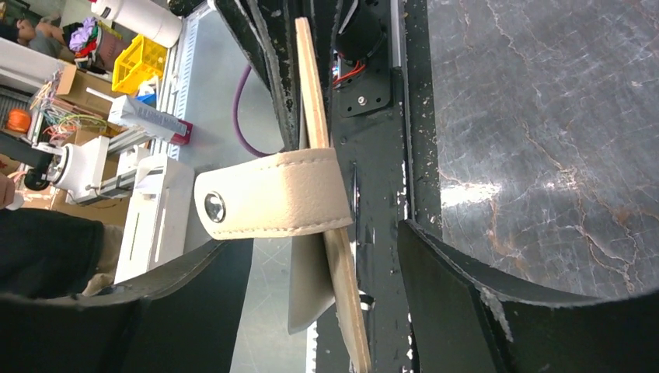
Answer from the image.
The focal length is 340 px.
Q: From this vantage point, how far off is point (286, 52)?
A: 10.5 cm
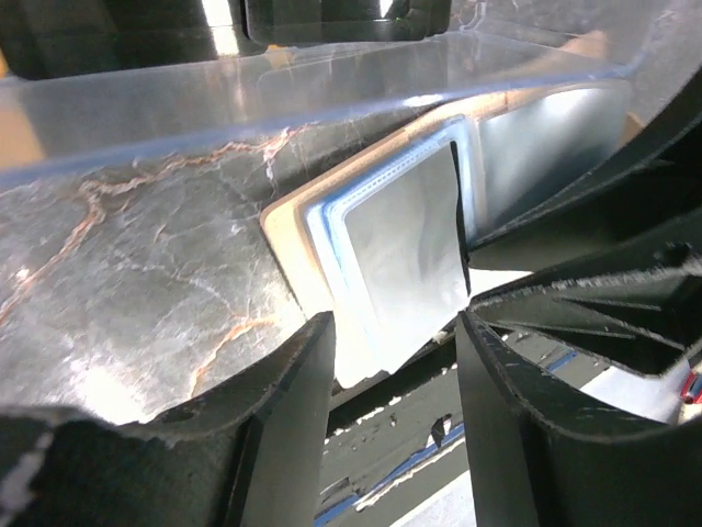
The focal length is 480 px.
Q: From this vantage point, how far off is point (680, 270)?
A: 13.5 cm
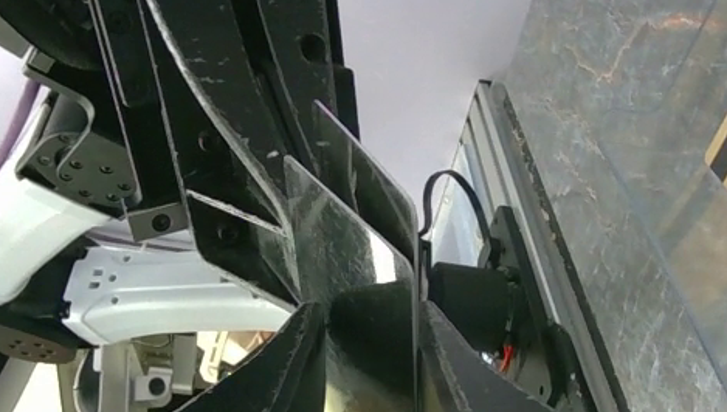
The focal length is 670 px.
Q: From this vantage point, how far off is point (706, 364)?
A: 27.7 cm
